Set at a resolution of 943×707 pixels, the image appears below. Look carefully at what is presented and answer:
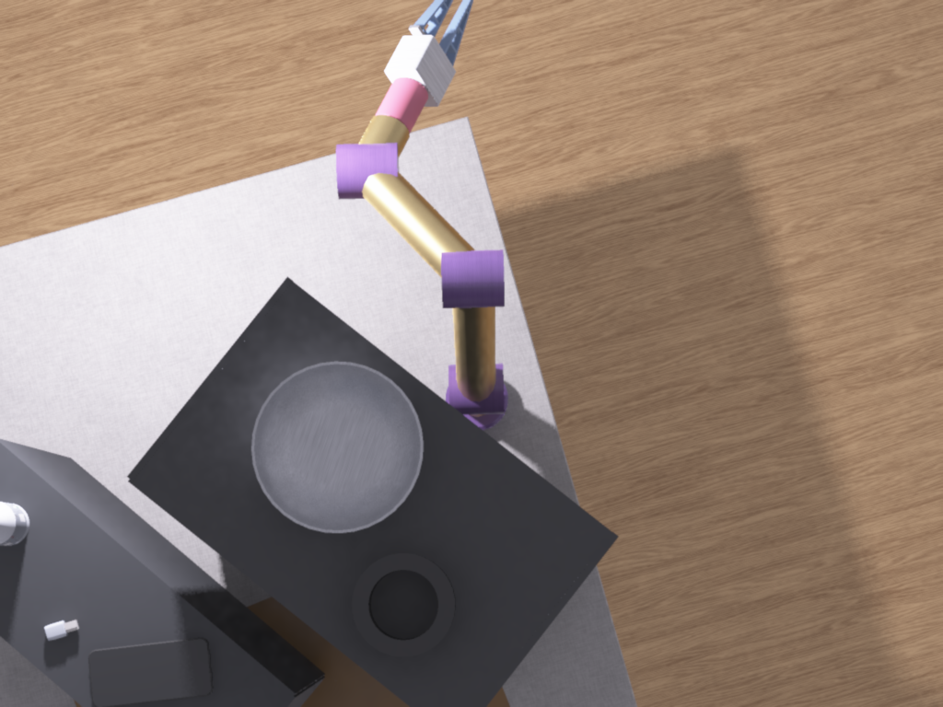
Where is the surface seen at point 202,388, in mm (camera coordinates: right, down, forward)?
(-302, 39, 2374)

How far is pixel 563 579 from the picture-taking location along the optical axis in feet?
7.712

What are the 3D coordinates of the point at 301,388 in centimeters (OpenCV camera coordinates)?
(-18.8, 3.8, 235.0)

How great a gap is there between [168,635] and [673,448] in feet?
4.892

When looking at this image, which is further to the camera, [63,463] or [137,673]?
[63,463]

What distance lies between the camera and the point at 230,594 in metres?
3.046

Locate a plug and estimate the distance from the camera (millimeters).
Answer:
(60, 629), 2555 millimeters

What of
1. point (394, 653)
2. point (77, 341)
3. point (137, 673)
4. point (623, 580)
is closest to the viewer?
point (394, 653)

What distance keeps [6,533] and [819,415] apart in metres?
1.811

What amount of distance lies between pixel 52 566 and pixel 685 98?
5.833 feet

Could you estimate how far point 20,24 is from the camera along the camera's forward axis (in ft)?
12.926

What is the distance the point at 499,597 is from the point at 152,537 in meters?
0.757

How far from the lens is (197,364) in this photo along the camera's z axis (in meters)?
3.090

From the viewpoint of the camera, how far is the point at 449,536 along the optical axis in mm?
2356

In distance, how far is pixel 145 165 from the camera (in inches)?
154.00

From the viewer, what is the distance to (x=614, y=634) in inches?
119.97

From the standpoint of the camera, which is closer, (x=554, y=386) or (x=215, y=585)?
(x=215, y=585)

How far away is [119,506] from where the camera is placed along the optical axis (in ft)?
9.745
